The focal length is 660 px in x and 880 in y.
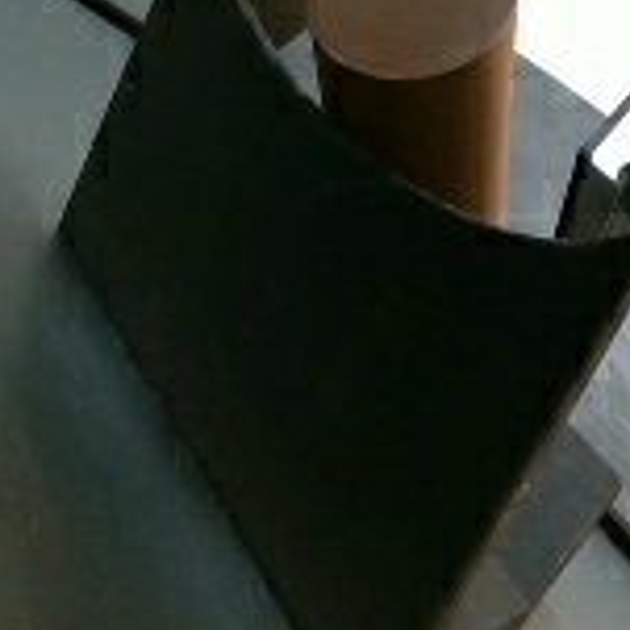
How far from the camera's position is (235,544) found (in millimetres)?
123

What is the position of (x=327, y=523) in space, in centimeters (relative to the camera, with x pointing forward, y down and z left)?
(11.5, 2.7, -0.2)

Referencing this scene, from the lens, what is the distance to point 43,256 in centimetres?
15.4

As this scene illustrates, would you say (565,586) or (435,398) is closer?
(435,398)

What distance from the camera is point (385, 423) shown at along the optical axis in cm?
11.0

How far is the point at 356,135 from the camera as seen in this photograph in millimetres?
122

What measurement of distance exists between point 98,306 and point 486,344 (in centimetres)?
9.3

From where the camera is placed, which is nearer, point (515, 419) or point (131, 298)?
point (515, 419)

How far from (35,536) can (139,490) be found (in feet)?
0.075

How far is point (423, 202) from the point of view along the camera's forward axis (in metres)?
0.109

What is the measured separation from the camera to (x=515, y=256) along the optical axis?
0.326ft

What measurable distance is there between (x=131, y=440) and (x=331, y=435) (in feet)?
0.126

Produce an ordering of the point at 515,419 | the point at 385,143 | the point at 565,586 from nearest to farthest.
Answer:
the point at 515,419
the point at 385,143
the point at 565,586

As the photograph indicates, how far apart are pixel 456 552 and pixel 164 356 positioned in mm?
71

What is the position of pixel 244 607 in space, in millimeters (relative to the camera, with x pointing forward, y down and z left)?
(112, 37, 12)

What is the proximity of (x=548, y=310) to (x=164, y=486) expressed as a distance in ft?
0.234

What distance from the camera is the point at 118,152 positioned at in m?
0.159

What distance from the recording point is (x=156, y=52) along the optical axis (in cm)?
15.4

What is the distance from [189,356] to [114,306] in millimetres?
27

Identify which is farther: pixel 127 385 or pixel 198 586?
pixel 127 385

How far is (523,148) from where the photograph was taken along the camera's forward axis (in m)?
0.422

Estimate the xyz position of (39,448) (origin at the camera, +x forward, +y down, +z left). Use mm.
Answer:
(109, 16, 44)

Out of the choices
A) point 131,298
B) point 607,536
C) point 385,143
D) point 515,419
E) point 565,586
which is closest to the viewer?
point 515,419
